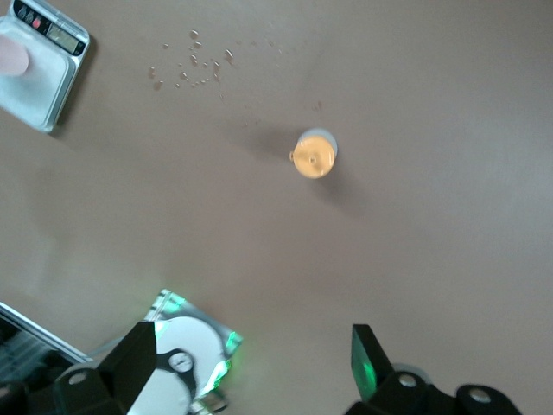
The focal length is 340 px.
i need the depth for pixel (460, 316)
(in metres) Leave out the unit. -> 0.621
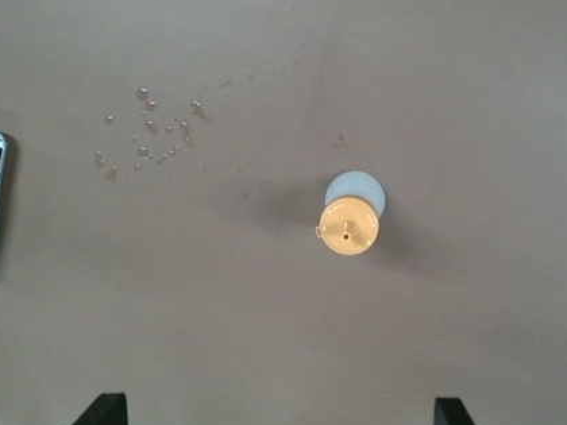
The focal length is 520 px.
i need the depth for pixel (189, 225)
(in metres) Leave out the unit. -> 0.661
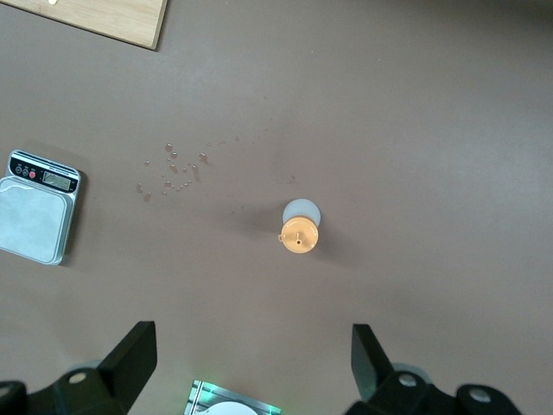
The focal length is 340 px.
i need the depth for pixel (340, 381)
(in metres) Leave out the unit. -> 0.679
